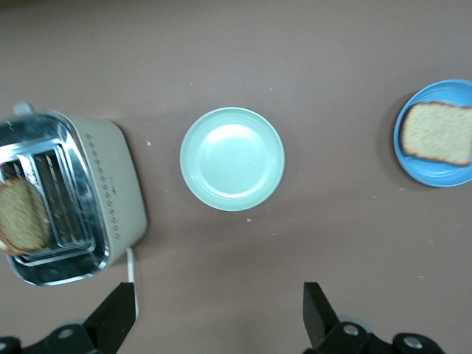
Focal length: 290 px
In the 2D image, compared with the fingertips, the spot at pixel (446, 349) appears lower.
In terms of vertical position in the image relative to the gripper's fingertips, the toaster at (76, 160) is further up.
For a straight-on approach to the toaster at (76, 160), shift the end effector 21.6 cm left and 6.9 cm up.
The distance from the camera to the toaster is 39.6 cm.
